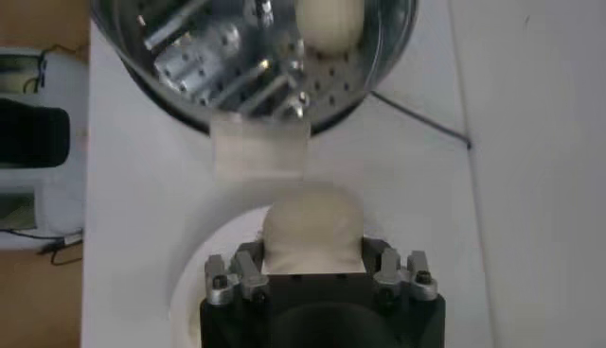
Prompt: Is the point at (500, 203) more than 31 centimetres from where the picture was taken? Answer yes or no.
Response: Yes

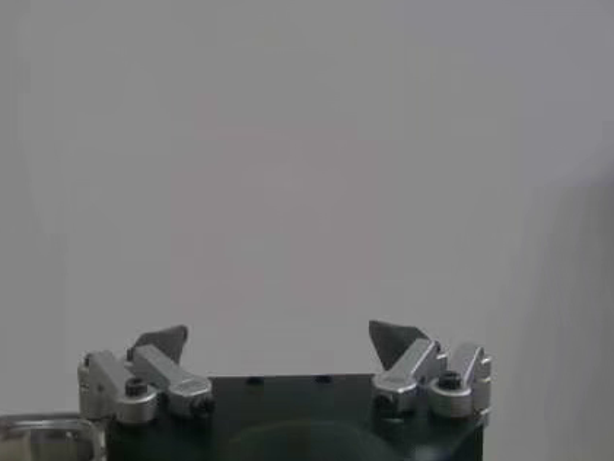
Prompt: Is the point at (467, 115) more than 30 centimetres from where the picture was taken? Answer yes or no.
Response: Yes

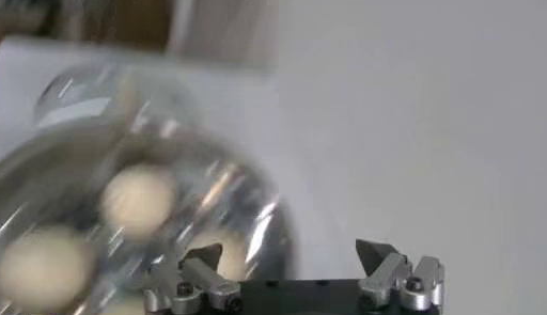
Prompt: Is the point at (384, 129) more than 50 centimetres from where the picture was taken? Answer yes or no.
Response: Yes

